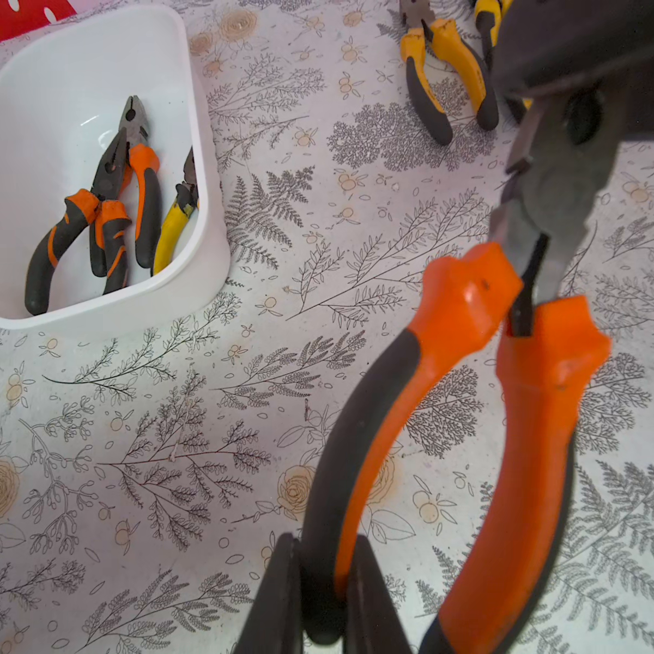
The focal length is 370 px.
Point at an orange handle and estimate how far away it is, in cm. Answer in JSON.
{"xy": [418, 350], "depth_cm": 7.0}
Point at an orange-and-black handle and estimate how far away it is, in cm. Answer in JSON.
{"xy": [80, 205], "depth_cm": 26.7}
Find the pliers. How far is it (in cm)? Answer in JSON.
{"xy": [432, 30], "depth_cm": 28.1}
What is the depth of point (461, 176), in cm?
26.0
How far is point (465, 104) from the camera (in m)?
0.277
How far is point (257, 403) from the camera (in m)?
0.236
